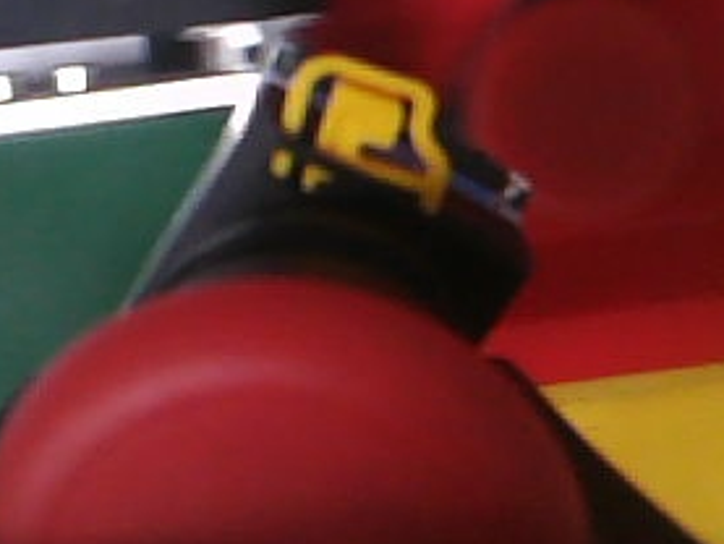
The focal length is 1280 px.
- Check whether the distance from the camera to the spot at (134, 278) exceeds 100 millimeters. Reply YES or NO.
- YES
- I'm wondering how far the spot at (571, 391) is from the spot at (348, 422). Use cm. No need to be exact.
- 23 centimeters
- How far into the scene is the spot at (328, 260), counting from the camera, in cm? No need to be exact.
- 10 centimeters
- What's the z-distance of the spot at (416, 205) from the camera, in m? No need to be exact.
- 0.11 meters
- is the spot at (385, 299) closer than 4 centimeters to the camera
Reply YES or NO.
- NO
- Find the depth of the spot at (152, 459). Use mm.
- 75 millimeters
